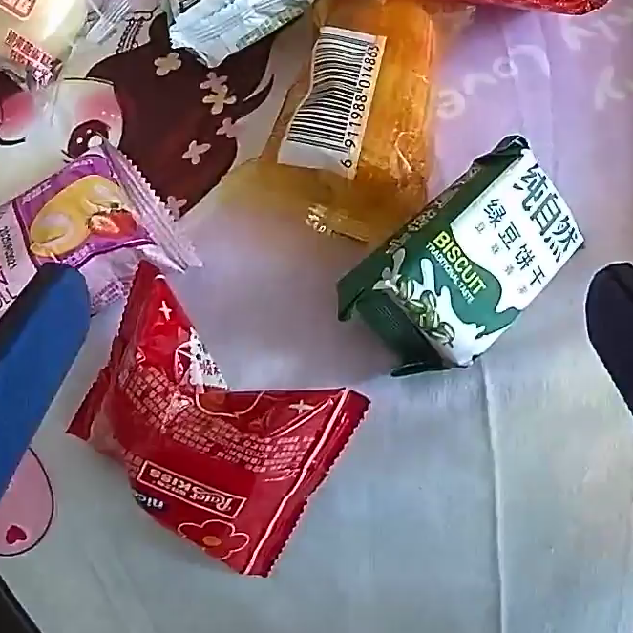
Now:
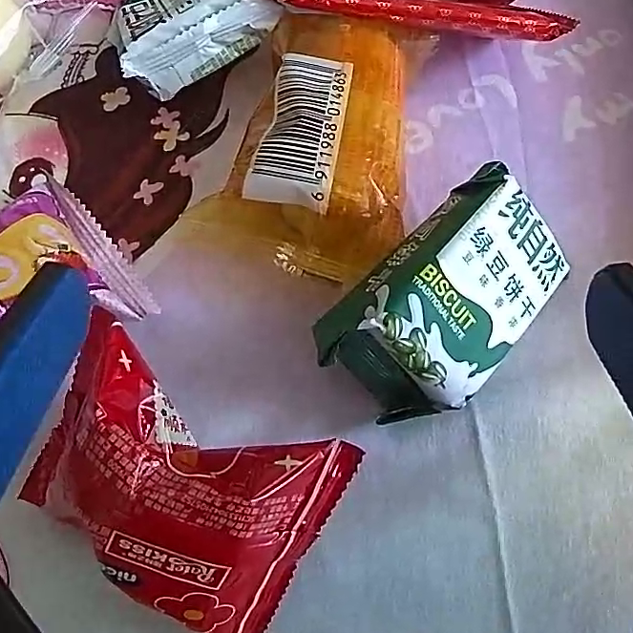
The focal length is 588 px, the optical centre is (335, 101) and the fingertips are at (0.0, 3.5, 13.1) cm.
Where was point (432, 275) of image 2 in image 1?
[445, 242]
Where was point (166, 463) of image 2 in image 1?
[195, 402]
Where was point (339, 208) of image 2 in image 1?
[366, 175]
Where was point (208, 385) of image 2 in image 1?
[243, 330]
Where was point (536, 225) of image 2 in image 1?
[550, 198]
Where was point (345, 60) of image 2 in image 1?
[378, 33]
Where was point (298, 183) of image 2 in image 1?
[328, 151]
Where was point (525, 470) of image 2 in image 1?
[526, 428]
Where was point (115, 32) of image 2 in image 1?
[166, 1]
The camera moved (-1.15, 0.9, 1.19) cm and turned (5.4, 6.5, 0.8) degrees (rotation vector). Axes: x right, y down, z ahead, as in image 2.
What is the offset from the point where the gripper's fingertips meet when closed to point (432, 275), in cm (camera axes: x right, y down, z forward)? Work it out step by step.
Same point in image 1: (445, 242)
Lens distortion: small
Corrected for the turn = (445, 242) rotated by (-5.4, -6.5, -0.8) degrees = (381, 298)
Shift in x = 381 − 432 = -51 px
Pixels from centre = 381 − 335 = 46 px
Depth = (focal length × move right − pixels from centre × move ahead) / shift = (588 × (-1.15) − 46 × 1.19) / (-51) = (-676.2 − 54.74) / (-51) = -730.94 / (-51) = 14.3 cm
Right of the camera ≈ 2.5 cm
Down from the camera ≈ 4.4 cm
Offset = (right, down, depth) − fingertips = (2.5, 4.4, 14.3) − (0.0, 3.5, 13.1) = (2.5, 0.9, 1.2) cm
Between the fingers? maybe
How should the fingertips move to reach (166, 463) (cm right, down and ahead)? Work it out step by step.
Same point in image 1: (195, 402)
Lens distortion: too large to triangulate
Depth by eye ≈ 10.9 cm
Right of the camera ≈ -3.8 cm
Down from the camera ≈ 8.1 cm
Offset = (right, down, depth) − fingertips = (-3.8, 8.1, 10.9) − (0.0, 3.5, 13.1) = (-3.8, 4.6, -2.2) cm
Between the fingers? no
